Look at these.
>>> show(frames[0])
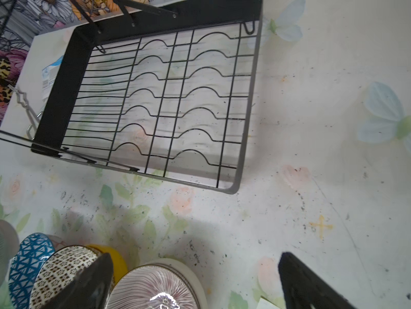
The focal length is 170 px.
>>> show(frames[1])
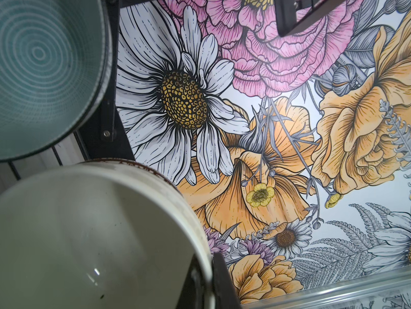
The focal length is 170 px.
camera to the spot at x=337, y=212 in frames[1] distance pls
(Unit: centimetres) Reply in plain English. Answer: Around 42.1 centimetres.
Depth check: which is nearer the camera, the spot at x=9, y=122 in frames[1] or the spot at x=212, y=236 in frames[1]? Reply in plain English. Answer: The spot at x=9, y=122 in frames[1], I think.
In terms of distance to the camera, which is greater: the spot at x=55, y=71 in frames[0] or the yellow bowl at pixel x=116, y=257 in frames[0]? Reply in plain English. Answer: The farther one is the spot at x=55, y=71 in frames[0].
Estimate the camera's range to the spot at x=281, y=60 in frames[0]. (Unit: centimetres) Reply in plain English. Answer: I'd estimate 30.2 centimetres.
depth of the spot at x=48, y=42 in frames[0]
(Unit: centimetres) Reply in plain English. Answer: Around 54.2 centimetres.
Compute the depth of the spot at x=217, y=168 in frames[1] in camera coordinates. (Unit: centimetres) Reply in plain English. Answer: 36.9 centimetres, roughly.
